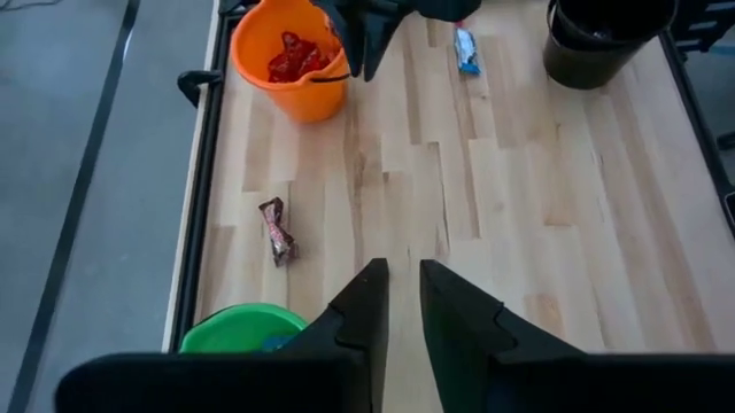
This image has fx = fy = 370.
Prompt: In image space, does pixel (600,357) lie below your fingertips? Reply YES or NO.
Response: YES

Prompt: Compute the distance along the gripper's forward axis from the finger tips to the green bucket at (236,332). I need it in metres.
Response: 0.244

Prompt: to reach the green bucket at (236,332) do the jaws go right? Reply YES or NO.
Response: NO

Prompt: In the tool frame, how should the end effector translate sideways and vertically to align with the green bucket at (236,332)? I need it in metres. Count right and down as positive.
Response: (-0.161, 0.213)

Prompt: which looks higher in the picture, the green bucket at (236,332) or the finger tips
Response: the finger tips

